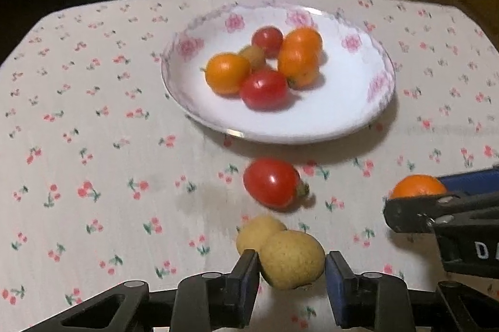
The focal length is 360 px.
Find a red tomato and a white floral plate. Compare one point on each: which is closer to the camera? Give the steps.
Red tomato: pixel (273, 183), depth ≈ 21.6 cm
White floral plate: pixel (344, 104), depth ≈ 28.7 cm
Depths: 21.6 < 28.7
Answer: red tomato
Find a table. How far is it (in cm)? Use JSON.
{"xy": [57, 142], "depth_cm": 24.1}
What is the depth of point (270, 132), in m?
0.261
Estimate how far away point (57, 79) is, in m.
0.286
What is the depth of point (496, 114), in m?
0.315
